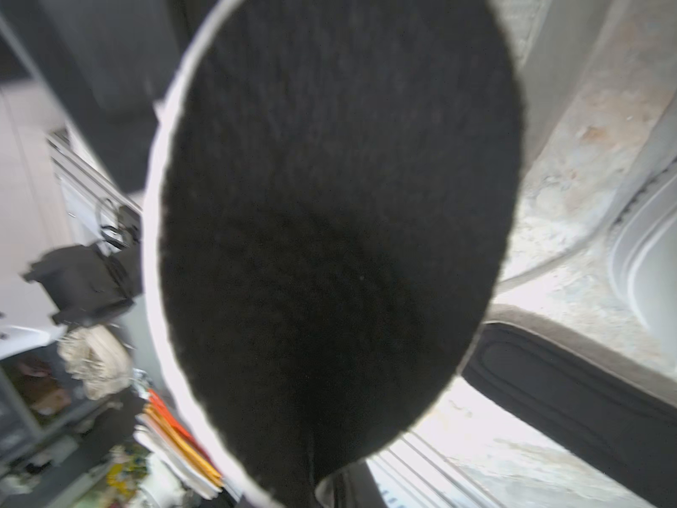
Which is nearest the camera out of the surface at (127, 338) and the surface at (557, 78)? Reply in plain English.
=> From the camera's viewpoint, the closer of the surface at (127, 338) and the surface at (557, 78) is the surface at (557, 78).
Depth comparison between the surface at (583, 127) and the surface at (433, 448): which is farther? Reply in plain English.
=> Of the pair the surface at (583, 127) and the surface at (433, 448), the one farther out is the surface at (433, 448).
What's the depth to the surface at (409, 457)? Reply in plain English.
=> The surface at (409, 457) lies at roughly 0.305m from the camera.
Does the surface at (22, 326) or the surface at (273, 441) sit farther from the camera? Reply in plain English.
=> Of the surface at (22, 326) and the surface at (273, 441), the one farther from the camera is the surface at (22, 326).
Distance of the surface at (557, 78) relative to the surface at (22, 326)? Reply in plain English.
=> The real-world distance between the surface at (22, 326) and the surface at (557, 78) is approximately 0.463m.
